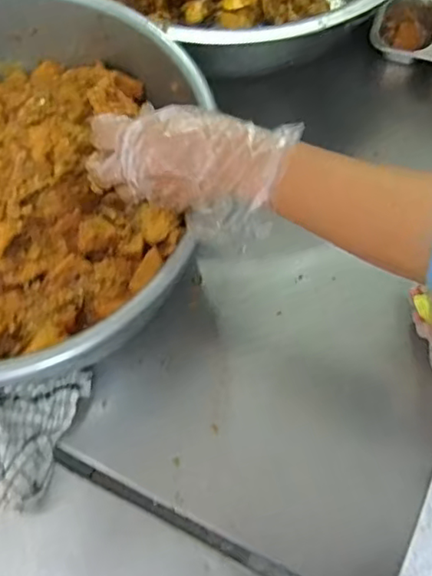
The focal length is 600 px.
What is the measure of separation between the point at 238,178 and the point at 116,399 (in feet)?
0.966

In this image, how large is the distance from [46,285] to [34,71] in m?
0.282

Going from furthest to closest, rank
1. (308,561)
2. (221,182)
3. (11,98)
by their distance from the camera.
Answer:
(11,98) → (308,561) → (221,182)

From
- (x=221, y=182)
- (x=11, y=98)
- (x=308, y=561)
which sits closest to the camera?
(x=221, y=182)

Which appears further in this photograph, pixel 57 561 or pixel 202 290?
pixel 202 290

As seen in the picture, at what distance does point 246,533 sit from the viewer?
588 millimetres

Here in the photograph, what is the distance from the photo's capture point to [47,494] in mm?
602

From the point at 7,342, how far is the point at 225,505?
26.4 cm

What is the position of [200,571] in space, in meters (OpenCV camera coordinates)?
(-0.014, 0.266, 0.582)

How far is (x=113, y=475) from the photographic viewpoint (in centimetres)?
61.1

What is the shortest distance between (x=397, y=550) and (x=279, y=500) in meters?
0.119

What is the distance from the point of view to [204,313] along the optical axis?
68.3 centimetres

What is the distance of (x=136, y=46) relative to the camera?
2.046 ft

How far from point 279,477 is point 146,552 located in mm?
145

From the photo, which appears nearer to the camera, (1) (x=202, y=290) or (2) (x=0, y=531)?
(2) (x=0, y=531)

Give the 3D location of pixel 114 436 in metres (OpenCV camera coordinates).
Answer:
(-0.102, 0.150, 0.623)

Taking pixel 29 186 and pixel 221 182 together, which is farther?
pixel 29 186

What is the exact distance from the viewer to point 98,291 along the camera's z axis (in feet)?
1.922

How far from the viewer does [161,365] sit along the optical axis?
65.6 centimetres

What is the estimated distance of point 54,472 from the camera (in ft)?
1.995

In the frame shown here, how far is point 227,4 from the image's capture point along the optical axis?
77.5 centimetres

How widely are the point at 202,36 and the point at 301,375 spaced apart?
38.2 cm

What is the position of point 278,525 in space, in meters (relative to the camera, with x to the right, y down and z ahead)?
(0.061, 0.228, 0.590)
